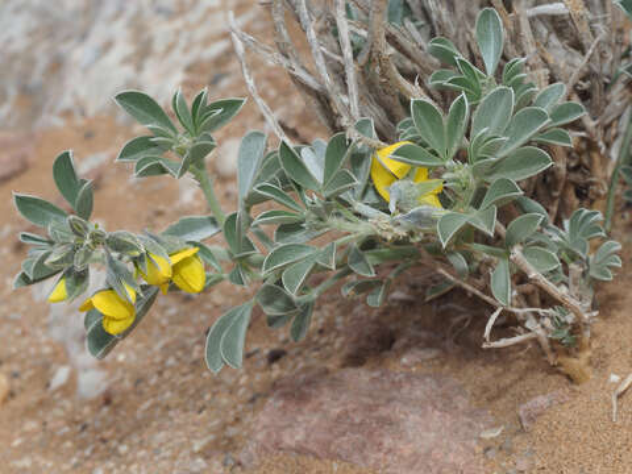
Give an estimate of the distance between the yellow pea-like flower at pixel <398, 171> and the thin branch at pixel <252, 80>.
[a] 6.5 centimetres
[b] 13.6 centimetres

a

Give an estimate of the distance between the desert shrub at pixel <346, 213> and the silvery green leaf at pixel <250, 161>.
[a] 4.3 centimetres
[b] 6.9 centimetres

a

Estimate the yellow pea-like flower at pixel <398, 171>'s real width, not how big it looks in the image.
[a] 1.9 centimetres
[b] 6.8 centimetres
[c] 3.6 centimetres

a

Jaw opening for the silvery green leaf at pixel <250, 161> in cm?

0.8 centimetres

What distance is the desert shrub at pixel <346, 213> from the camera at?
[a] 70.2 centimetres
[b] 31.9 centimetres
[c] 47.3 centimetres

b

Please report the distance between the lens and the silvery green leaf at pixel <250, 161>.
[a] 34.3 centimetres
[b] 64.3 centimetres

a

